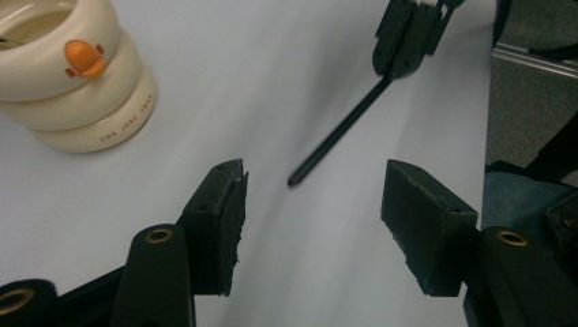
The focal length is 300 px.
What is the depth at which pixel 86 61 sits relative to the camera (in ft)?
0.568

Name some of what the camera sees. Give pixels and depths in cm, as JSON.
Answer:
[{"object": "cup", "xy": [75, 93], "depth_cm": 18.6}]

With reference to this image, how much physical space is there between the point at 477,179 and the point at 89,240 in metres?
0.296

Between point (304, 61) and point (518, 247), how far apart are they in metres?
0.254

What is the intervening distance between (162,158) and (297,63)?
0.499 feet

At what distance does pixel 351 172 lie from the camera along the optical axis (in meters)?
0.234

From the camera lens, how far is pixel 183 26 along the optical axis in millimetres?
308

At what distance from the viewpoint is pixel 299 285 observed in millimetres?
196

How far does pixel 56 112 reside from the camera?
0.618 feet

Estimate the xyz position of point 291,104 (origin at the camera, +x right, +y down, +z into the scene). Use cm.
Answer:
(0.3, -5.2, 26.3)

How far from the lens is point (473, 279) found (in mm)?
68

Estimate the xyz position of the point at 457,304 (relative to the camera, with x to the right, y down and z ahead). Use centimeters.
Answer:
(11.1, 9.3, 19.1)

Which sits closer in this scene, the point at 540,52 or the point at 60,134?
the point at 60,134

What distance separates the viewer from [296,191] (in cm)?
22.6

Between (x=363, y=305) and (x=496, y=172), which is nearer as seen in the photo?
(x=363, y=305)

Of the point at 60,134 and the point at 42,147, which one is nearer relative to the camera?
the point at 60,134

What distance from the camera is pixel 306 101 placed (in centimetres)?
26.4
